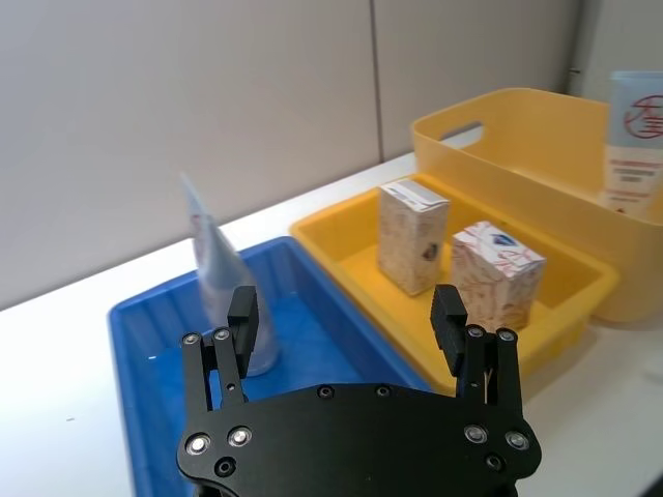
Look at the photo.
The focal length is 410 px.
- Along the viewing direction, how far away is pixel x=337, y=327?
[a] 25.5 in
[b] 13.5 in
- b
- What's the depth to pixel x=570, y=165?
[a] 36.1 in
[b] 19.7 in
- b
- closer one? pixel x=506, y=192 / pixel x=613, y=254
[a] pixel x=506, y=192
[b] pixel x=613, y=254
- b
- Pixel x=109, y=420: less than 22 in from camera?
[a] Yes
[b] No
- a
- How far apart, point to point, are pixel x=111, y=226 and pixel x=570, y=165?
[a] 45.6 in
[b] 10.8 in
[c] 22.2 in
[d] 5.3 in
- c
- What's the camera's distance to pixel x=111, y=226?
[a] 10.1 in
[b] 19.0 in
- b
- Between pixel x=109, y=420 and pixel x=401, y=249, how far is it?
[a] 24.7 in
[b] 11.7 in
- b
